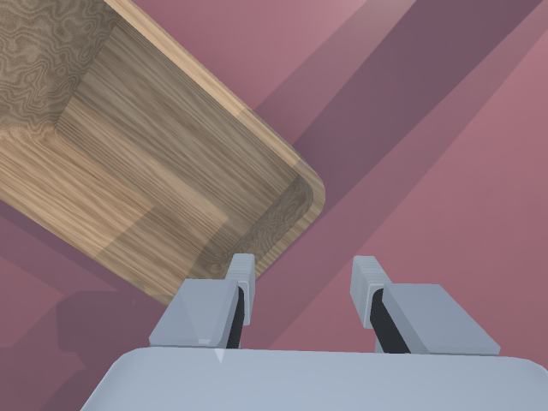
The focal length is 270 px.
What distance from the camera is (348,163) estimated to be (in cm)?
23.5

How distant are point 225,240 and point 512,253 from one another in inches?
11.16

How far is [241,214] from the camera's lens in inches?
9.65

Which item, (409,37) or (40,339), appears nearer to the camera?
(409,37)

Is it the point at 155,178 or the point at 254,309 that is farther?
the point at 254,309

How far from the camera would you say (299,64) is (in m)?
0.210

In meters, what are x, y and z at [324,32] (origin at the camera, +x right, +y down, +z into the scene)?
(0.038, -0.132, 0.204)

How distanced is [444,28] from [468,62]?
0.110 feet

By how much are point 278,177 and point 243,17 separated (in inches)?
4.90

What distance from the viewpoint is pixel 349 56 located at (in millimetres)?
209

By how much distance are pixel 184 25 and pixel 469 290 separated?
14.20 inches

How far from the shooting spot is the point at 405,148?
23.2 cm

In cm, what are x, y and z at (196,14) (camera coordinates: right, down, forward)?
(-5.8, -14.2, 19.9)

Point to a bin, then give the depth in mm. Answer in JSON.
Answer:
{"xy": [139, 148], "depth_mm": 225}

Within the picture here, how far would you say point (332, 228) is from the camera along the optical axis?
0.254m

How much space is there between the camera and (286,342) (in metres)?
0.296

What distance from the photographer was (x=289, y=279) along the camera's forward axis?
0.271m

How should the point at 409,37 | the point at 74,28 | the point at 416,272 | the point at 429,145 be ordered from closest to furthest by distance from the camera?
the point at 74,28 < the point at 409,37 < the point at 429,145 < the point at 416,272
